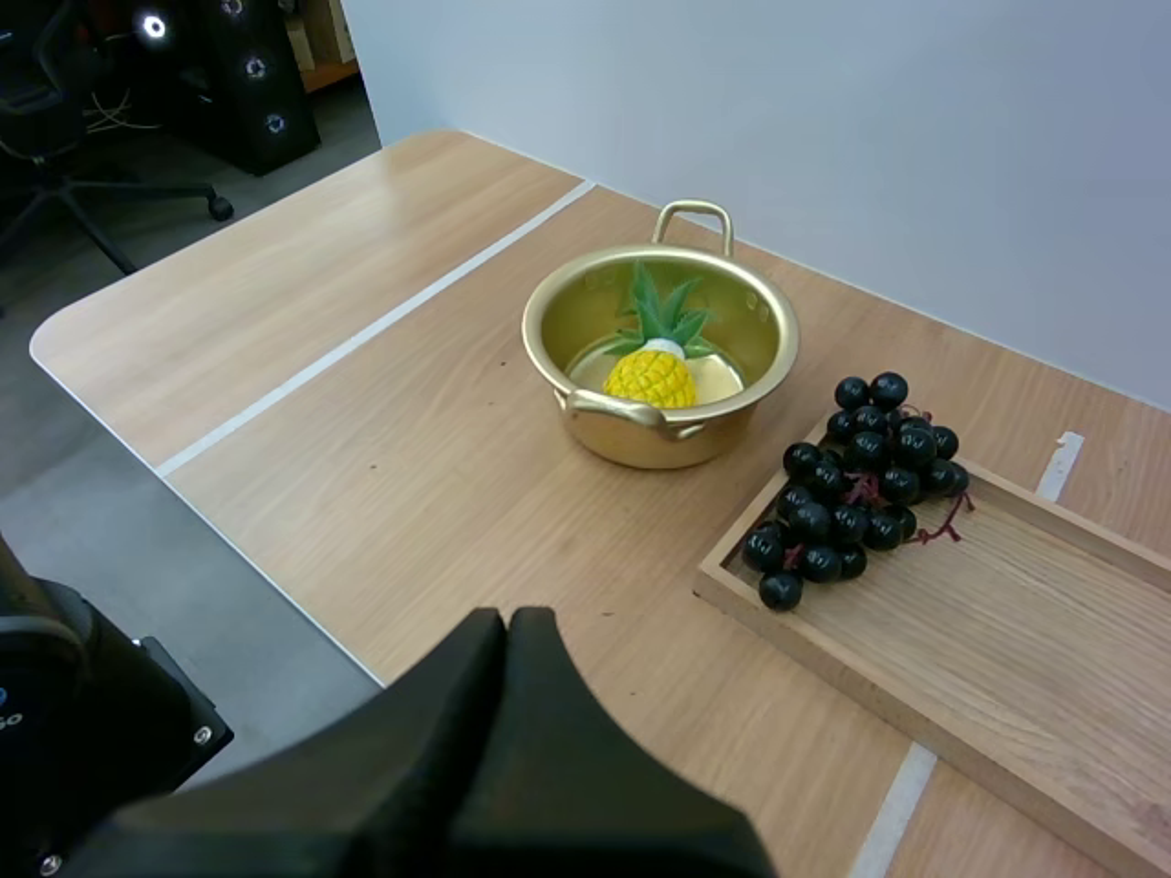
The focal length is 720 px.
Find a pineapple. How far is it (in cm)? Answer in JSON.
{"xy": [652, 374], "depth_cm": 41.6}
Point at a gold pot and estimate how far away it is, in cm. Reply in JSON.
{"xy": [575, 306], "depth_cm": 47.8}
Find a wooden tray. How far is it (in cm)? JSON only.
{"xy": [1010, 644], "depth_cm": 35.4}
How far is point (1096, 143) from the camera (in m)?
0.40
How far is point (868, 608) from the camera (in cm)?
36.8
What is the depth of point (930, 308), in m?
0.53
